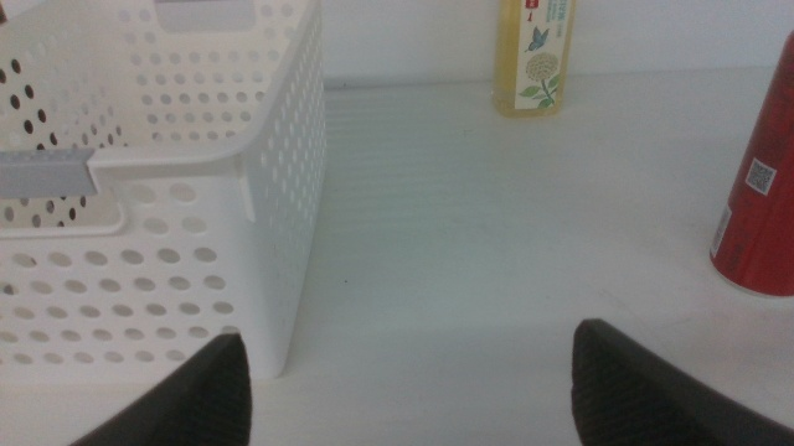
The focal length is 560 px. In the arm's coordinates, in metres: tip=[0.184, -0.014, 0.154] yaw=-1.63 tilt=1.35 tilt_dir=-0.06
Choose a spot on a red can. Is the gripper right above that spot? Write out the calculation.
Red can: pixel (753, 237)
Going straight down, the gripper lands: below the picture
Gap right in the picture ~ 0.190 m
Gap up in the picture ~ 0.168 m
Picture right, in the arm's axes = (cos(yaw), sin(yaw)) = (cos(-1.63), sin(-1.63)) = (-0.059, -0.998)
Picture up, in the arm's axes = (-sin(yaw), cos(yaw)) = (0.998, -0.059)
Move = gap right * picture right + gap up * picture up = 0.190 * (-0.059, -0.998) + 0.168 * (0.998, -0.059) = (0.156, -0.200) m
Target = tip + move = (0.184, -0.014) + (0.156, -0.200) = (0.340, -0.214) m
Length of the move = sqrt(0.156**2 + (-0.200)**2) = 0.254 m
Lined up (within 0.02 m)? 0.254 >= 0.02, so no
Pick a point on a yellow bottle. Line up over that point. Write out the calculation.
Yellow bottle: pixel (536, 20)
Going straight down, the gripper lands: below the picture
Gap right in the picture ~ 0.115 m
Gap up in the picture ~ 0.404 m
Picture right, in the arm's axes = (cos(yaw), sin(yaw)) = (cos(-1.63), sin(-1.63)) = (-0.059, -0.998)
Picture up, in the arm's axes = (-sin(yaw), cos(yaw)) = (0.998, -0.059)
Move = gap right * picture right + gap up * picture up = 0.115 * (-0.059, -0.998) + 0.404 * (0.998, -0.059) = (0.396, -0.139) m
Target = tip + move = (0.184, -0.014) + (0.396, -0.139) = (0.580, -0.153) m
Length of the move = sqrt(0.396**2 + (-0.139)**2) = 0.420 m
Lined up before moving (within 0.02 m)? 0.420 >= 0.02, so no
